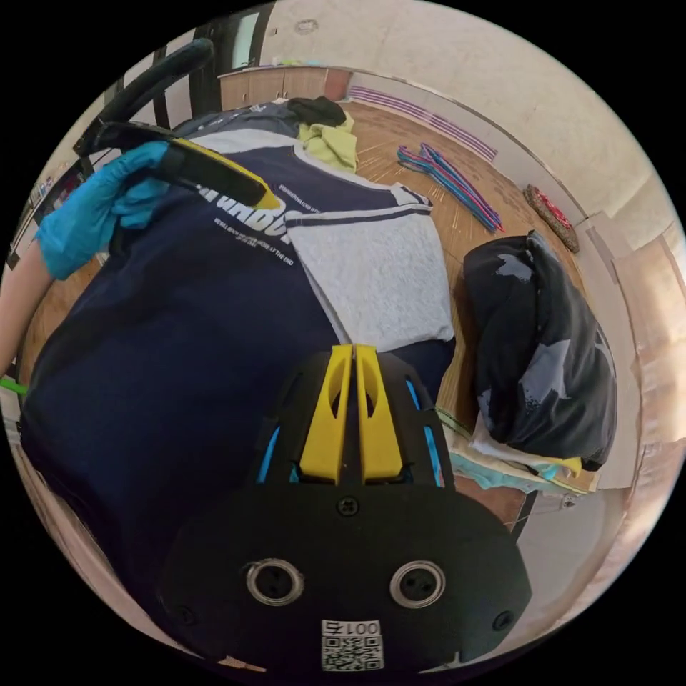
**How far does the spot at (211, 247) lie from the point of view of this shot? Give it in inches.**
I'd estimate 7.4 inches.

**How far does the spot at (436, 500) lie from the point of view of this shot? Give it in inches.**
I'd estimate 1.7 inches.

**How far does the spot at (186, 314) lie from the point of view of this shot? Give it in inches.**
I'd estimate 6.5 inches.

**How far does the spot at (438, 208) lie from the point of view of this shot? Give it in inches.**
I'd estimate 14.2 inches.

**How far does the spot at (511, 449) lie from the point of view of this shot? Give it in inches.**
I'd estimate 5.5 inches.

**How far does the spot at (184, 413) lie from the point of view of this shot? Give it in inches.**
I'd estimate 5.6 inches.

